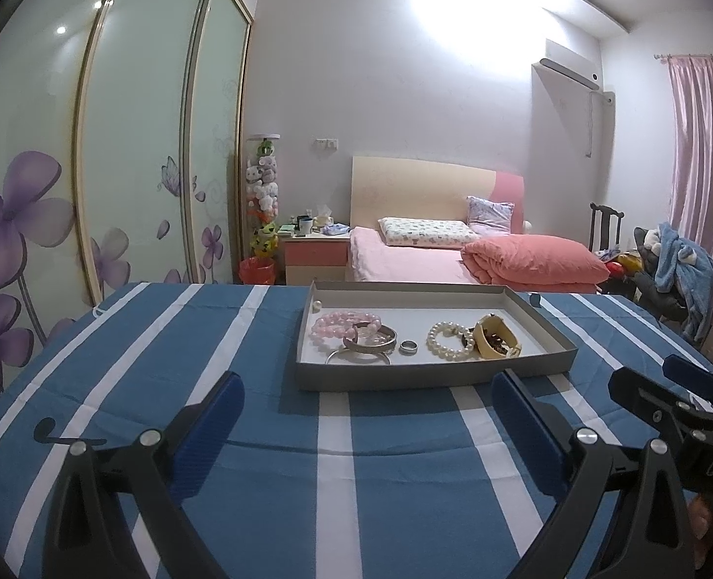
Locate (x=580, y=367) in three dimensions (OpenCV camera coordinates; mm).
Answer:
(296, 104, 308)

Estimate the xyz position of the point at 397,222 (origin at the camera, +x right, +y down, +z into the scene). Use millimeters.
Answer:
(286, -473, 2090)

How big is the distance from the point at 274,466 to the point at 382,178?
222.7 centimetres

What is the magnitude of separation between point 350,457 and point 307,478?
0.128ft

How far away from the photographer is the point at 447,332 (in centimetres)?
39.7

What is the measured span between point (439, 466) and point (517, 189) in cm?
261.2

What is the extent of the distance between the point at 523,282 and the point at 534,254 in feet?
0.512

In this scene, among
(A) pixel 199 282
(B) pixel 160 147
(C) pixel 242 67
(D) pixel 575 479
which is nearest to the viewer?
(D) pixel 575 479

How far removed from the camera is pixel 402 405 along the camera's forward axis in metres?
0.270

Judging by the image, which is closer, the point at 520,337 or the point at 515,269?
the point at 520,337

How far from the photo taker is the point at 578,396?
260 mm

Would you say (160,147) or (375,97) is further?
(375,97)

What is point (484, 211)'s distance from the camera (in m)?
2.171

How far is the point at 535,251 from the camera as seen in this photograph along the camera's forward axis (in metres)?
1.243

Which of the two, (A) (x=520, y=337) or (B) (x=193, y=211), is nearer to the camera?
(A) (x=520, y=337)

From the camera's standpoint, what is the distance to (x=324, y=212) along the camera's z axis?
87.16 inches

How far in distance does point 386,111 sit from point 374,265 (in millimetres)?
1333

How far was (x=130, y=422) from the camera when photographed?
20.5cm

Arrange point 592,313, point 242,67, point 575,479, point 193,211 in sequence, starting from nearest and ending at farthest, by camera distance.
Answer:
point 575,479, point 592,313, point 193,211, point 242,67

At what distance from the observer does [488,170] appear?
2.217 metres

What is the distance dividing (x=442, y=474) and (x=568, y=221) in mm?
3141

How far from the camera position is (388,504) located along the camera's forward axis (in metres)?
0.172

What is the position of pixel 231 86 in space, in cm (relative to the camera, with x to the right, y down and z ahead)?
(-91.8, -145.8, 167.4)
